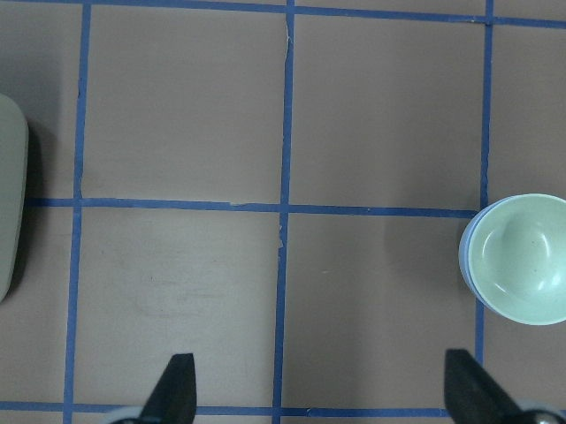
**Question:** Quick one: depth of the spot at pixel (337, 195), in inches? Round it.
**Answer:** The camera is 19 inches from the spot at pixel (337, 195).

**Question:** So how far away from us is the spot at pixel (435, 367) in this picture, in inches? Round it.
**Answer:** 19 inches.

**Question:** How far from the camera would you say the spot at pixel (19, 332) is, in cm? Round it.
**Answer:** The camera is 47 centimetres from the spot at pixel (19, 332).

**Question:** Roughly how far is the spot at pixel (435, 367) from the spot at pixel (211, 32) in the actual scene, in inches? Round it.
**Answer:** Around 19 inches.

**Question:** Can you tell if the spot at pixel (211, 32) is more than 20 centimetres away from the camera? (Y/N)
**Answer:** Y.

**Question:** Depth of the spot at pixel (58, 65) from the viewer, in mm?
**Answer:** About 480 millimetres.

